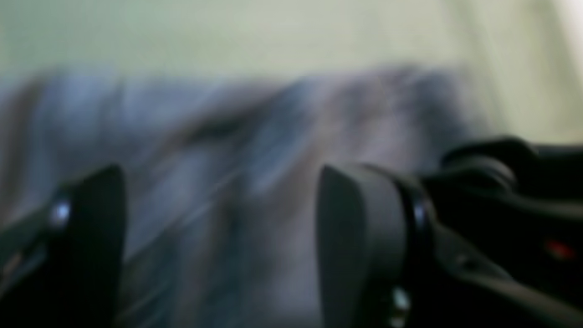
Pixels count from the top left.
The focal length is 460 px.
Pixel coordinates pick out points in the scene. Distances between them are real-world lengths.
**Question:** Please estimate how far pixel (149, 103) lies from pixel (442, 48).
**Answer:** 10.0 inches

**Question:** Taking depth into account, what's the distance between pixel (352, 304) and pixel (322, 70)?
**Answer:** 8.5 inches

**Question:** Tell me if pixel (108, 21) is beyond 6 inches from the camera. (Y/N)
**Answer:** Y

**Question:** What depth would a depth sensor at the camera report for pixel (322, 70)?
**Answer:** 11.3 inches

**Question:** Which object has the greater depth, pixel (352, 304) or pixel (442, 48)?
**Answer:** pixel (442, 48)

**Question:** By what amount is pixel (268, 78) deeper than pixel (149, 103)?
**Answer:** 2.0 inches

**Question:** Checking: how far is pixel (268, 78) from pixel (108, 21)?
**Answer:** 3.4 inches

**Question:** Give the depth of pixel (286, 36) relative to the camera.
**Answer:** 11.1 inches

